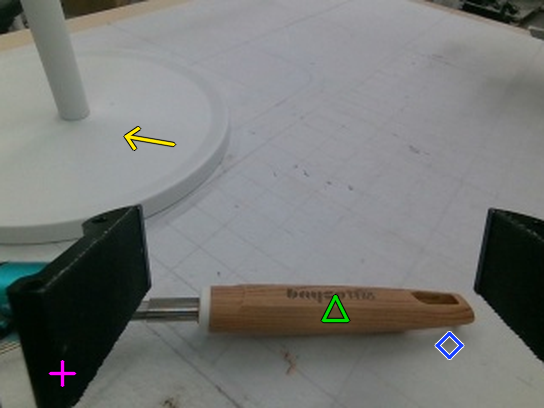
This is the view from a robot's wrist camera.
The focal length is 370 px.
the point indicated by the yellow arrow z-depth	24 centimeters
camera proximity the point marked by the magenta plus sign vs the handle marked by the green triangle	The point marked by the magenta plus sign
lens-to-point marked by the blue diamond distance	17 centimeters
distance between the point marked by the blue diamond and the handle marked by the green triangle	6 centimeters
